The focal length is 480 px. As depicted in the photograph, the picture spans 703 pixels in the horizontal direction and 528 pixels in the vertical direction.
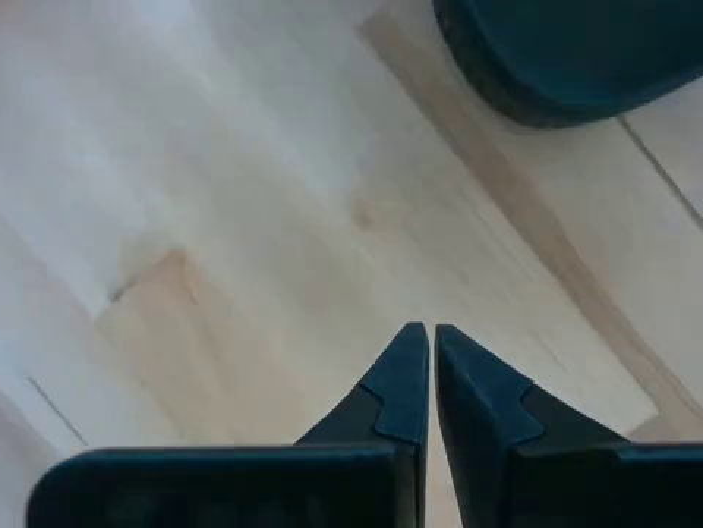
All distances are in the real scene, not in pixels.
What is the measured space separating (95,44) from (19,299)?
0.093m

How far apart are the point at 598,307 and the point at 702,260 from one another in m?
0.035

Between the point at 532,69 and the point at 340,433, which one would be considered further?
the point at 532,69

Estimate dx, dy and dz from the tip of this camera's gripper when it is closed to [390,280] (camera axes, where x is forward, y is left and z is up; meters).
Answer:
(0.050, 0.008, 0.013)

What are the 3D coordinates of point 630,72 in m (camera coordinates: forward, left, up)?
(0.132, -0.082, 0.056)

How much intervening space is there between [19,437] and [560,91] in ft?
0.730

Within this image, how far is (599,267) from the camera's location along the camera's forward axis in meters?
0.146

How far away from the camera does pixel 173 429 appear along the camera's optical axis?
0.178 meters

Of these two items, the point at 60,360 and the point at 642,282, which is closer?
the point at 642,282

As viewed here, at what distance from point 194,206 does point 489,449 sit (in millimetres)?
131

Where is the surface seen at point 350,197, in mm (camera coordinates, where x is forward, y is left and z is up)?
(156, 0, 22)

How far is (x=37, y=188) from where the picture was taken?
17.3 centimetres

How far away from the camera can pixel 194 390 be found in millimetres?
174

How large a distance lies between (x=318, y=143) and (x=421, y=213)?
4.0 centimetres

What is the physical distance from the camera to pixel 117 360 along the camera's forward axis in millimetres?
177

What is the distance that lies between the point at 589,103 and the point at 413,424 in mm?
112

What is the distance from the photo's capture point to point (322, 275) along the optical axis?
16.1 centimetres

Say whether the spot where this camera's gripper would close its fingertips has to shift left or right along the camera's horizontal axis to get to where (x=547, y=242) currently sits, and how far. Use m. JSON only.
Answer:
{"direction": "right", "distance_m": 0.042}

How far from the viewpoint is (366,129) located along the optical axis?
5.98 inches

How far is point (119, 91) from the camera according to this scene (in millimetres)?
163

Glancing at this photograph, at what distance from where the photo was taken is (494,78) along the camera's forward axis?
0.451ft

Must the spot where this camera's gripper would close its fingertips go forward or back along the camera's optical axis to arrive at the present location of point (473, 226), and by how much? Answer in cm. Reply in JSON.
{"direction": "forward", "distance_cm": 4.3}

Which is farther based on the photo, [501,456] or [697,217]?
[697,217]

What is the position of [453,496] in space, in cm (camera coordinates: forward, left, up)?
(16.6, -3.6, -8.2)

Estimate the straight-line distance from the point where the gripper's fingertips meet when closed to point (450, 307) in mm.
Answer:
50

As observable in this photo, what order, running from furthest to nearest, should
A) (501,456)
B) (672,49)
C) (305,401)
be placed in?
(305,401)
(672,49)
(501,456)

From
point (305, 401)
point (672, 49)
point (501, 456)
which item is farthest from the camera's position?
point (305, 401)
